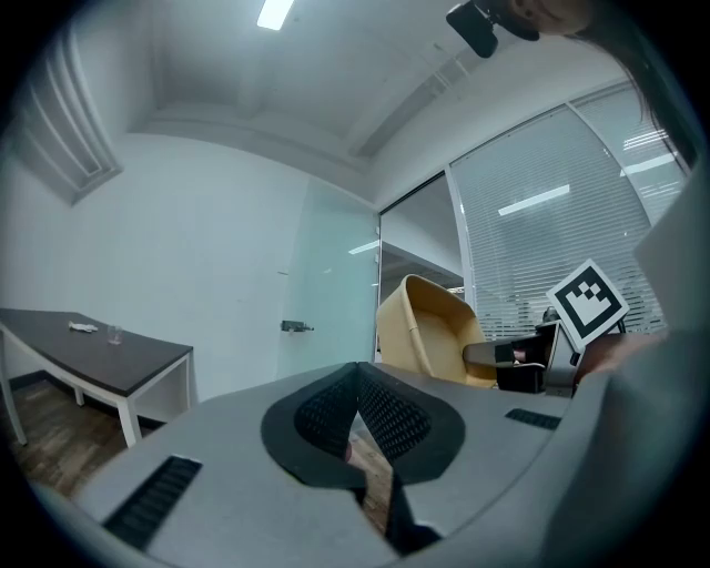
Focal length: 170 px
distance from the container located at (427,327) to the spot at pixel (274,192)?
6.0 feet
How much farther from the viewer is the spot at pixel (272,146) than the spot at pixel (259,308)?
1.1 feet
What depth does the camera see the spot at pixel (365,149) at?
8.0 feet
Estimate how far from the lens the spot at pixel (274,192) is.
4.8 feet
What's the depth to the container located at (427,327)?
0.7 feet
Report the depth value at the spot at pixel (477,220).
3.4 feet
Range to the spot at pixel (224,368)?
3.4 feet
How far is the spot at pixel (396,154) from me, looking through this camera?
6.7 feet
